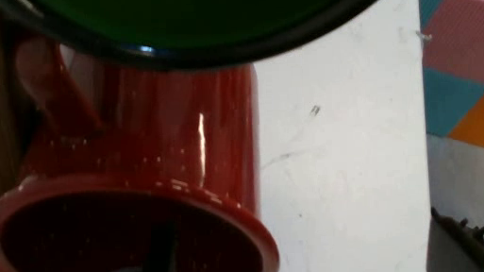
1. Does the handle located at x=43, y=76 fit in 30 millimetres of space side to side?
Yes
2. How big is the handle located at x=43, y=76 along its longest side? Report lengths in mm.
close to 34 millimetres
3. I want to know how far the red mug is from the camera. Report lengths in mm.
The depth is 171 millimetres.
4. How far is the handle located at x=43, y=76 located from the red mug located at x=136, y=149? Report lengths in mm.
Around 34 millimetres.
